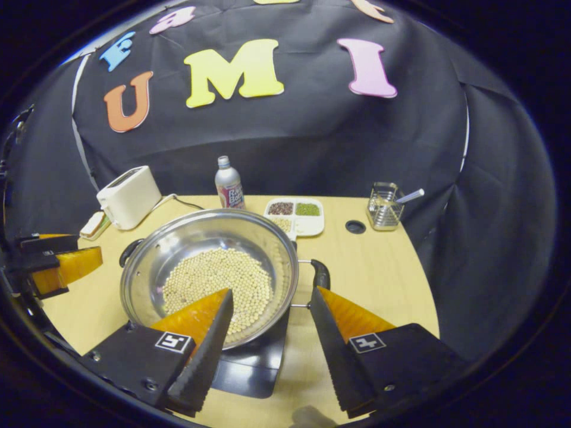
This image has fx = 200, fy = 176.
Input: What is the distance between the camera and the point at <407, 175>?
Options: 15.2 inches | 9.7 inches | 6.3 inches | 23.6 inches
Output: 23.6 inches
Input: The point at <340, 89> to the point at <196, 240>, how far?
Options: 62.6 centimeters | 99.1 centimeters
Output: 62.6 centimeters
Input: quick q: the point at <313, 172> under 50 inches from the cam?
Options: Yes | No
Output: Yes
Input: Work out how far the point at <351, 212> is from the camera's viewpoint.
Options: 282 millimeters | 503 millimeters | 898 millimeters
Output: 503 millimeters
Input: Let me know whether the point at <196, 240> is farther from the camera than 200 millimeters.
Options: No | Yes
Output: Yes
